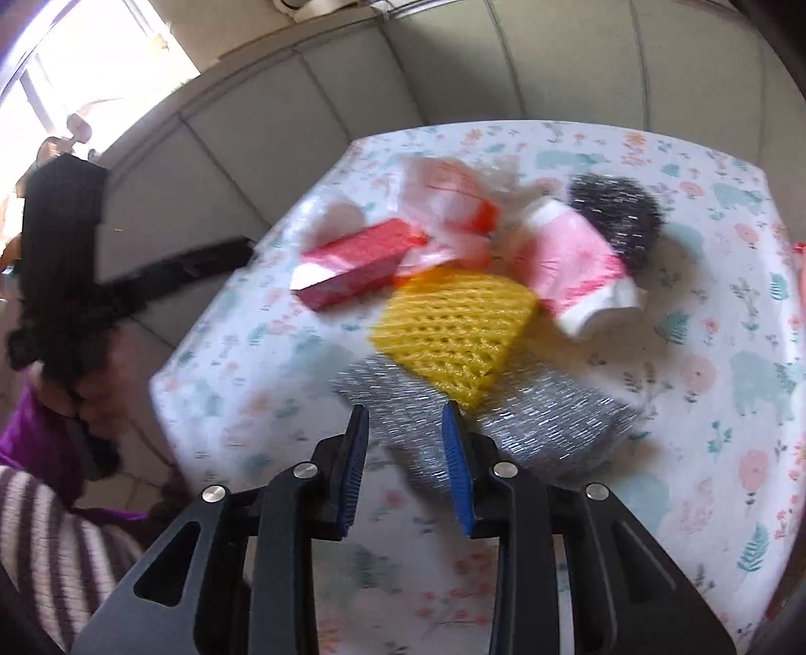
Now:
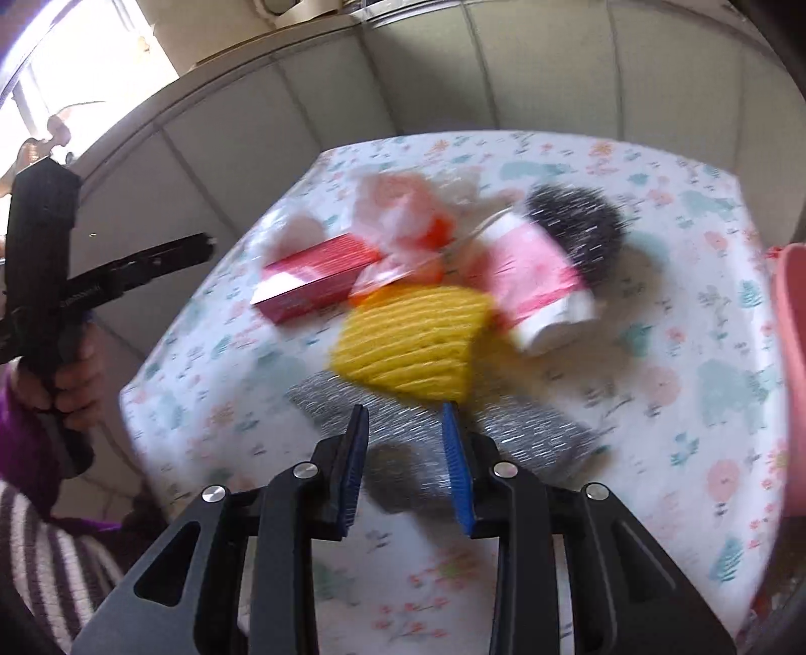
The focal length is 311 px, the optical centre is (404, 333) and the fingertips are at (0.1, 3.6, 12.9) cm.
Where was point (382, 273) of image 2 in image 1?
[427, 256]
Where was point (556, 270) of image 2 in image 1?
[600, 257]
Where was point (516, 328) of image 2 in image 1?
[563, 313]
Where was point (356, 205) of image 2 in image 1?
[402, 189]
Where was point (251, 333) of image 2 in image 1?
[289, 320]
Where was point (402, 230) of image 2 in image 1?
[448, 215]
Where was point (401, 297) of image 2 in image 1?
[445, 284]
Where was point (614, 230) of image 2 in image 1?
[653, 218]
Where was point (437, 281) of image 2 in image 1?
[482, 267]
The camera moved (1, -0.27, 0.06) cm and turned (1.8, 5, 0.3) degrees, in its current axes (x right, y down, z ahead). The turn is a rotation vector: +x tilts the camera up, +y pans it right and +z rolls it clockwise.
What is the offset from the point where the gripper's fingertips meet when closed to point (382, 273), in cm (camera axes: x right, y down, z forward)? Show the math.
Match in image 1: (427, 256)
Lens distortion: too large to triangulate
Estimated depth ≈ 15.9 cm
Right of the camera = (x - centre x) * depth / focal length = (382 - 404) * 15.9 / 311 = -1.1 cm
Down from the camera = (y - centre y) * depth / focal length = (273 - 333) * 15.9 / 311 = -3.1 cm
Offset = (right, down, depth) - fingertips = (-1.1, -3.1, 15.9) - (0.1, 3.6, 12.9) = (-1.2, -6.7, 3.0) cm
Would the fingertips close on that exact spot? no
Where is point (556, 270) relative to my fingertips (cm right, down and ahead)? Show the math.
Match in image 1: (600, 257)
Lens distortion: too large to triangulate
Estimated depth ≈ 12.2 cm
Right of the camera ≈ 6.6 cm
Down from the camera ≈ -2.8 cm
Offset = (right, down, depth) - fingertips = (6.6, -2.8, 12.2) - (0.1, 3.6, 12.9) = (6.5, -6.4, -0.7) cm
Would the fingertips close on that exact spot? no
